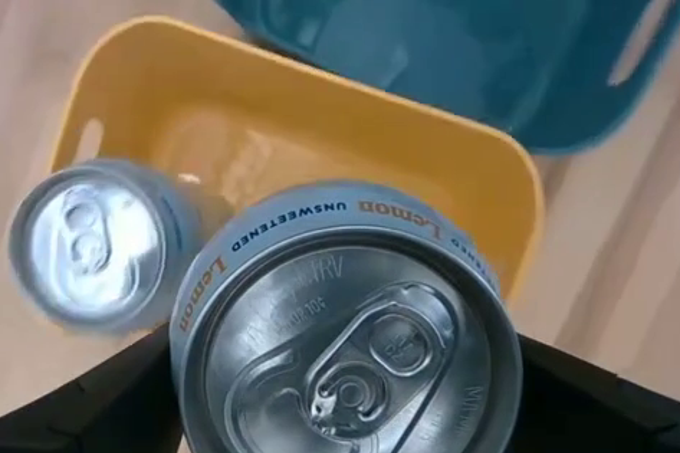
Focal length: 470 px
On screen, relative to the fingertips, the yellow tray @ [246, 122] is higher.
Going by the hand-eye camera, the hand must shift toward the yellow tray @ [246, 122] up.
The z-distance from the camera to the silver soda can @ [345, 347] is 3 in.
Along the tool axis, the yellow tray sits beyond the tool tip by 7 in.
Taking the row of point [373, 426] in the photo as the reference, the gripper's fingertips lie above it.
